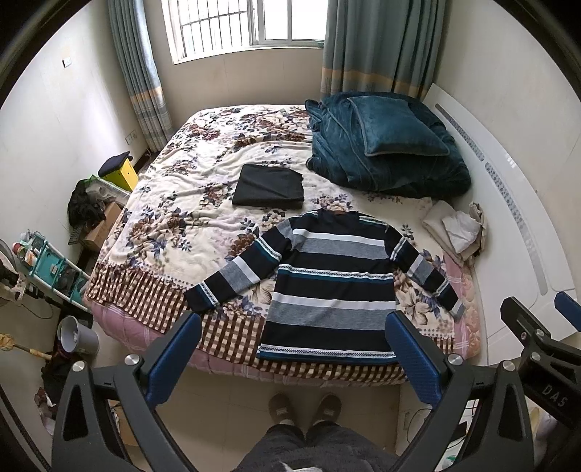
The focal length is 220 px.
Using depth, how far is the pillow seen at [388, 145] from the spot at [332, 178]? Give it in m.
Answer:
Around 0.328 m, point to point.
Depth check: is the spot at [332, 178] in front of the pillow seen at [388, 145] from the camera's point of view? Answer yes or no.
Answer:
no
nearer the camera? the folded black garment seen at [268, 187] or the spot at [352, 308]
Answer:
It's the spot at [352, 308].
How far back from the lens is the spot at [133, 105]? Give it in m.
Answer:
The camera is 1.522 m from the spot at [133, 105].
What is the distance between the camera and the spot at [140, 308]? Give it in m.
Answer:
It's 0.708 m away.
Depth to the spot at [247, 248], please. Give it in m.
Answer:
Around 0.858 m.
